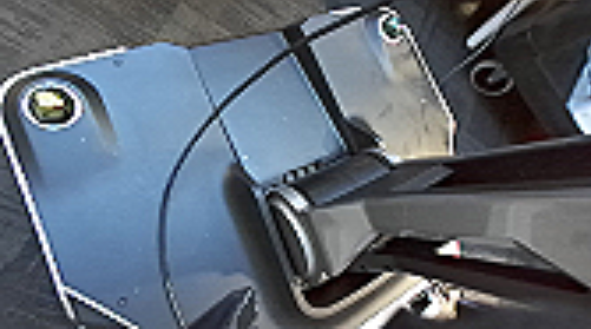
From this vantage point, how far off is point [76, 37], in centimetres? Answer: 63.2 cm
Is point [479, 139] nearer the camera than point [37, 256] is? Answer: No
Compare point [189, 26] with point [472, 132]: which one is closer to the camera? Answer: Point [189, 26]
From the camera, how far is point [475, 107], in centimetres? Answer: 111.5 cm
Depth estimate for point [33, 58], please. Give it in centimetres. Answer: 59.0 cm
